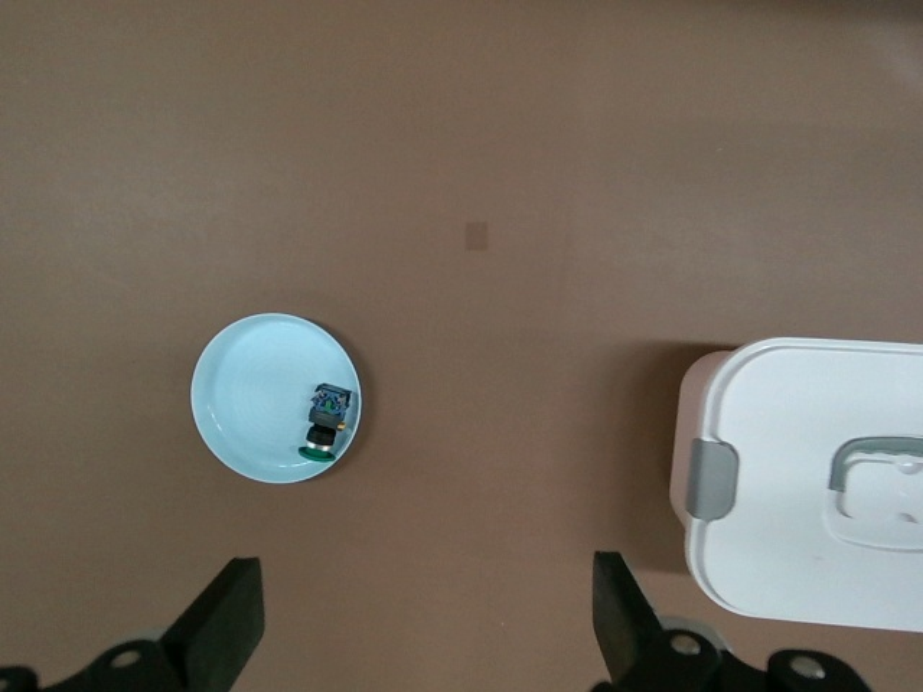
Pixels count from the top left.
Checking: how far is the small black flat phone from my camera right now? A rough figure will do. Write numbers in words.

Not in the image

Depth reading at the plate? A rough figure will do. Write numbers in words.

Sixty-two centimetres

